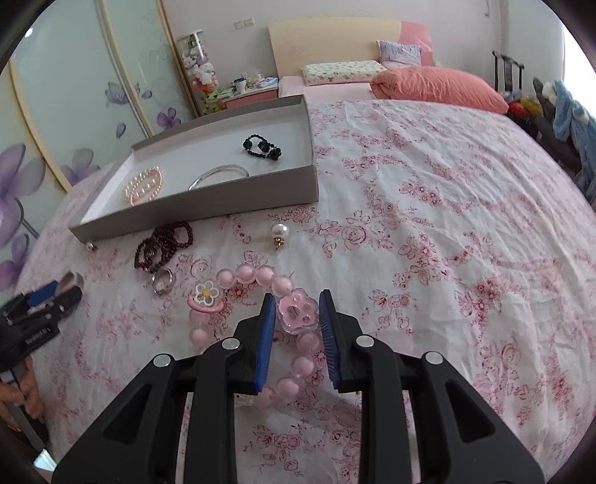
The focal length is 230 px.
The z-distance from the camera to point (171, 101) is 1459 millimetres.
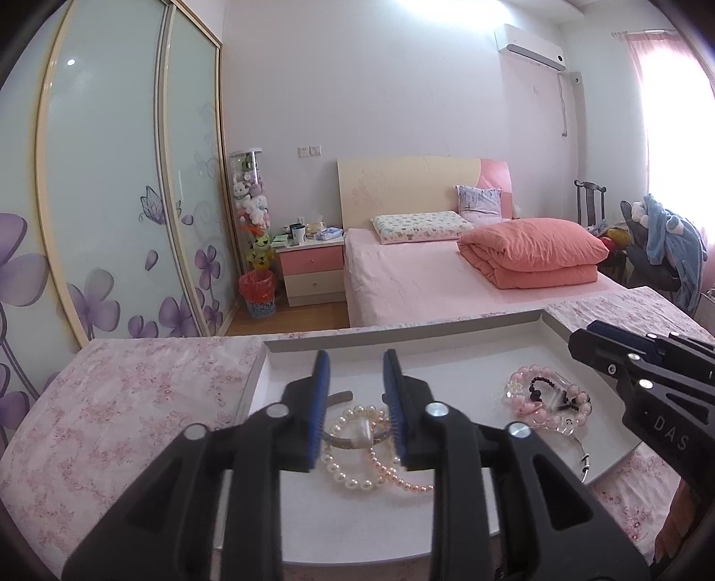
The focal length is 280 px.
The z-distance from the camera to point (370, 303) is 1075 millimetres.
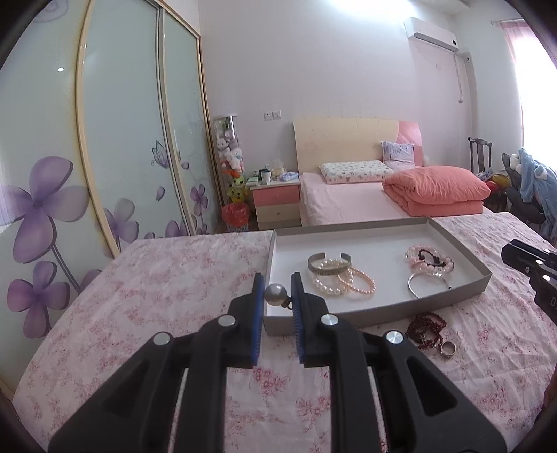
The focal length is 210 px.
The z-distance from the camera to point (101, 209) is 660 millimetres.
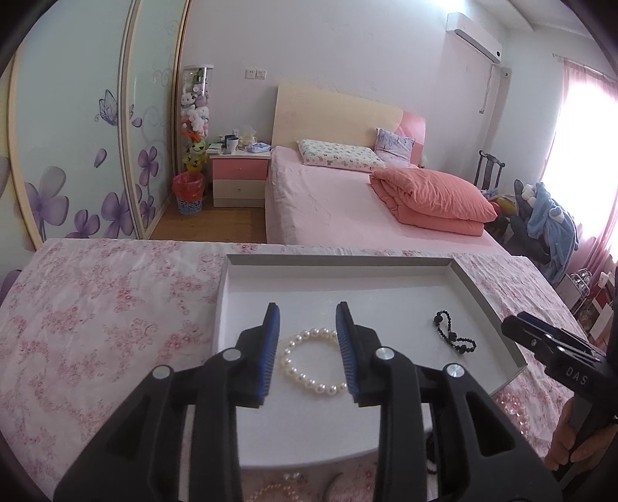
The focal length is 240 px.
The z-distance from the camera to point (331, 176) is 1498 millimetres.
